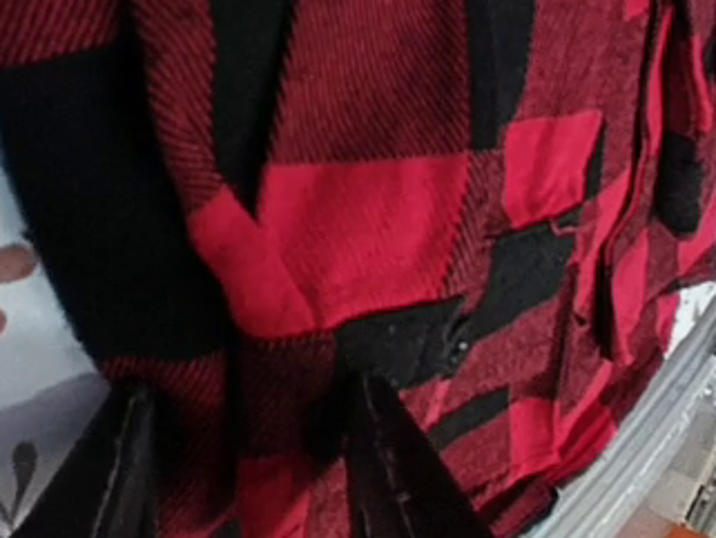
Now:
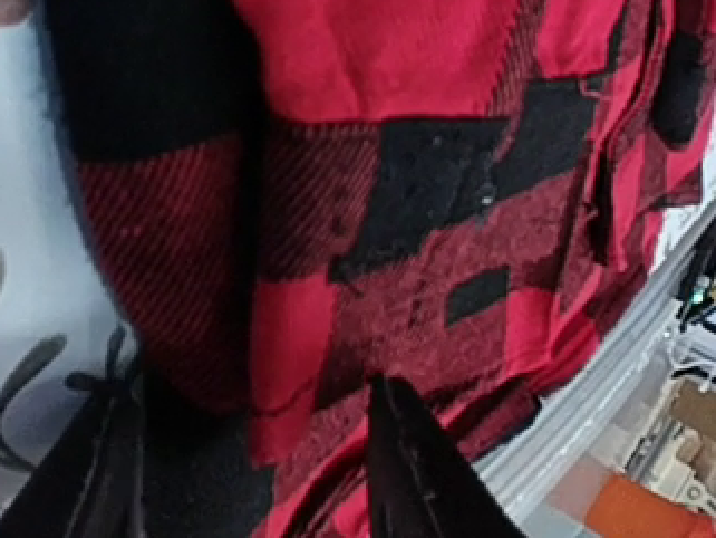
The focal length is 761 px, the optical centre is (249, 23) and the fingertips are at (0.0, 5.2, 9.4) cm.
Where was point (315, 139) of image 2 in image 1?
[277, 350]
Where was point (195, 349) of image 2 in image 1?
[195, 508]
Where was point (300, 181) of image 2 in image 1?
[267, 383]
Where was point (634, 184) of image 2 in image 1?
[639, 277]
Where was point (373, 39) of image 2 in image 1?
[325, 259]
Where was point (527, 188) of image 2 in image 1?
[508, 322]
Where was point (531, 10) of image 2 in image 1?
[477, 203]
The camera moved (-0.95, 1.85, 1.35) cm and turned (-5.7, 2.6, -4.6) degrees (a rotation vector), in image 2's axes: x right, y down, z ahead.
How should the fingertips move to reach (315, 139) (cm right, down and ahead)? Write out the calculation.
Match in image 1: (277, 350)
Lens distortion: too large to triangulate
Depth ≈ 7.4 cm
Right of the camera = (x − centre x) × depth / focal length = (315 − 249) × 7.4 / 761 = 0.6 cm
Down from the camera = (y − centre y) × depth / focal length = (139 − 23) × 7.4 / 761 = 1.1 cm
Offset = (right, down, depth) − fingertips = (0.6, 1.1, 7.4) − (0.0, 5.2, 9.4) = (0.6, -4.1, -2.0) cm
If I closed now, would that point be between the fingertips? no
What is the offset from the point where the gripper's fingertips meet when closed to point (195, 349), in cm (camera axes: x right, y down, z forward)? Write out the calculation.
Match in image 1: (195, 508)
Lens distortion: too large to triangulate
Depth ≈ 8.6 cm
Right of the camera ≈ -0.6 cm
Down from the camera ≈ 3.9 cm
Offset = (right, down, depth) − fingertips = (-0.6, 3.9, 8.6) − (0.0, 5.2, 9.4) = (-0.6, -1.3, -0.8) cm
If I closed now, would that point be between the fingertips? maybe
